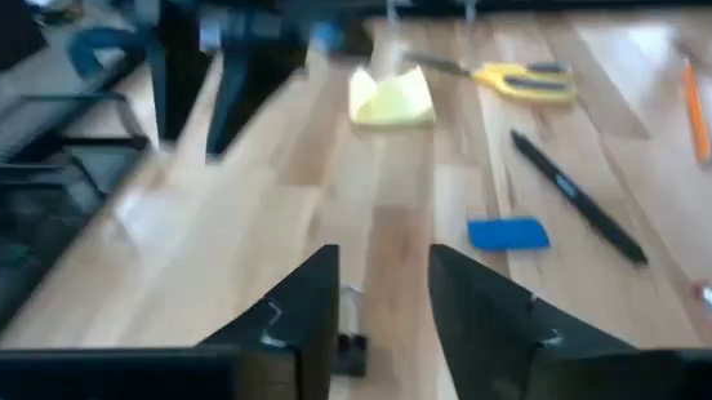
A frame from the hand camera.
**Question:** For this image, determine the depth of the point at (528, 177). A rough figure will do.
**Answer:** The distance from the camera to the point at (528, 177) is 33 cm.

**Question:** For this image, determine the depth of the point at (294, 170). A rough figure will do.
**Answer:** The distance from the camera to the point at (294, 170) is 35 cm.

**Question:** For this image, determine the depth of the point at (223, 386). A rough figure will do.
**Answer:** The distance from the camera to the point at (223, 386) is 4 cm.

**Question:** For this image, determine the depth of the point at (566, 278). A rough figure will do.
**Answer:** The distance from the camera to the point at (566, 278) is 26 cm.

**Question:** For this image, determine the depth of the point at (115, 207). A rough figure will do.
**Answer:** The distance from the camera to the point at (115, 207) is 33 cm.

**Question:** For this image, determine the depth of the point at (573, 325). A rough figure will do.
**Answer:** The distance from the camera to the point at (573, 325) is 7 cm.

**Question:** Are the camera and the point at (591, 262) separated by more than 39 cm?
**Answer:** no

